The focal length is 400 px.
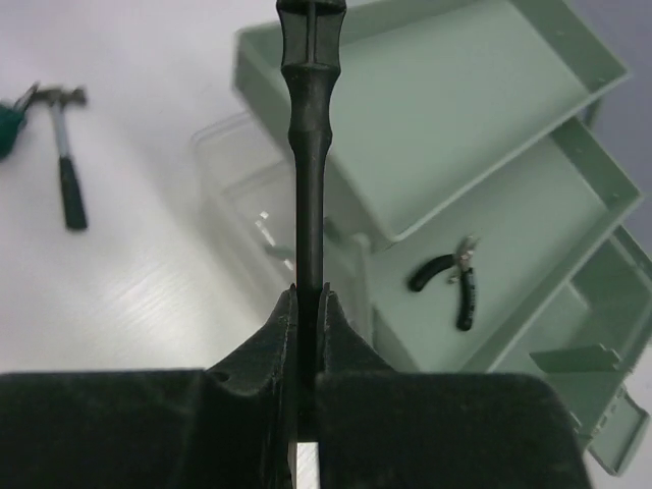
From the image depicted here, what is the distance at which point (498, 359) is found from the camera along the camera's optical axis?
309 millimetres

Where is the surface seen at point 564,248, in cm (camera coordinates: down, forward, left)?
(0.2, 43.2, -25.7)

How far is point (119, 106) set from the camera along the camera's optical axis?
449 millimetres

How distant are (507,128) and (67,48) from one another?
488 mm

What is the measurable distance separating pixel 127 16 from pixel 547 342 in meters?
0.69

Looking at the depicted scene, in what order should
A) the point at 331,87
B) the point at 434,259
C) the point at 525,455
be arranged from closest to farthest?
the point at 525,455
the point at 331,87
the point at 434,259

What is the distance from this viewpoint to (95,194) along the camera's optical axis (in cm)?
40.5

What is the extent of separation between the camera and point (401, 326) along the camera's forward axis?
330 mm

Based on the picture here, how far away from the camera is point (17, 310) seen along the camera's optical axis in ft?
1.14

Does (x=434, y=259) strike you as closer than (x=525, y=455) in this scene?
No

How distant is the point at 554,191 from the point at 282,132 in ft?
1.18

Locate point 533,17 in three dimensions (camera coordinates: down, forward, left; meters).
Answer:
(-0.265, 0.457, -0.237)

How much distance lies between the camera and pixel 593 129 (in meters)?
0.51

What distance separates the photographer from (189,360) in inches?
15.04

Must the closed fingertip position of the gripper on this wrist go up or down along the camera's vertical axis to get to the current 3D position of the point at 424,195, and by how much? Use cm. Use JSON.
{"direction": "up", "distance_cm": 5.9}

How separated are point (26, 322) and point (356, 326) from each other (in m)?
0.29

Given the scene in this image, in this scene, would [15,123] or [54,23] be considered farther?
[54,23]

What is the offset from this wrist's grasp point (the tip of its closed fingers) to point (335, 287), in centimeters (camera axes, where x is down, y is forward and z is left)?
(1.3, 16.8, -1.1)

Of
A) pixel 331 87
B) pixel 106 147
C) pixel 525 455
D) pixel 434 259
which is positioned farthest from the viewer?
pixel 106 147

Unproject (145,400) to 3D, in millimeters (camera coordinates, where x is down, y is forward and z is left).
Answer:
(13, 33, 15)

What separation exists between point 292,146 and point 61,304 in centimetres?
33.8

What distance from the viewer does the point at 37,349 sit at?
1.122 feet

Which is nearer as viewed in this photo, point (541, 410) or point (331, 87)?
point (541, 410)

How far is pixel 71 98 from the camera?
0.42 meters

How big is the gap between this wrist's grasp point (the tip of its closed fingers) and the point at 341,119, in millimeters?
196

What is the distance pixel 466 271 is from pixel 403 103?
0.16m

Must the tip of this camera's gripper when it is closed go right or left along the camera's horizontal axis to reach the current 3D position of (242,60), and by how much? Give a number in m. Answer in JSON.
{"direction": "left", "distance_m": 0.050}
